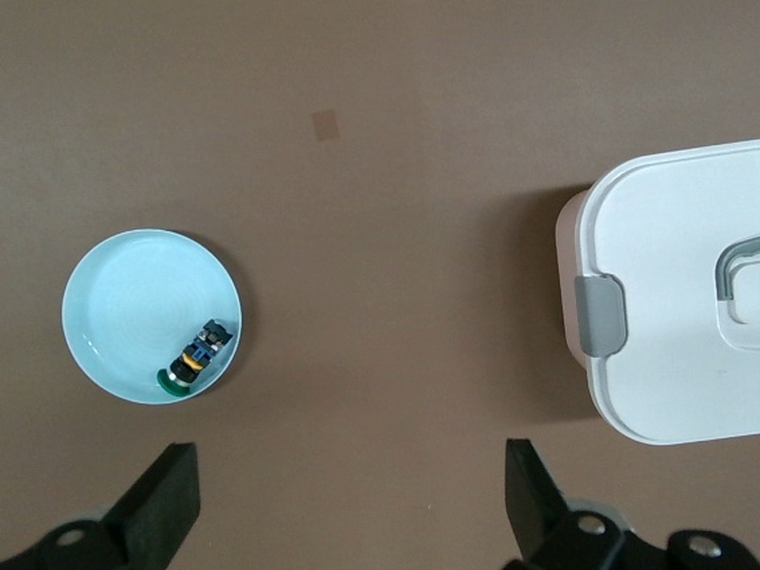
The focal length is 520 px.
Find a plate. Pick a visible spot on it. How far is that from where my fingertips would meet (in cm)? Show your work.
Where the fingertips would meet: pixel (355, 450), depth ≈ 16.4 cm
Plate: pixel (147, 288), depth ≈ 55.4 cm
Forward = object depth - fingertip depth = 55.4 - 16.4 = 39.0 cm
Right of the fingertips ≈ -24.8 cm
Down from the fingertips ≈ -2.5 cm
Distance = √(forward² + right² + down²) = √(39.0² + (-24.8)² + (-2.5)²) = 46.3 cm
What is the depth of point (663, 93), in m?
0.550
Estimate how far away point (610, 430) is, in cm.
58.0
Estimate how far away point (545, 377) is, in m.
0.573
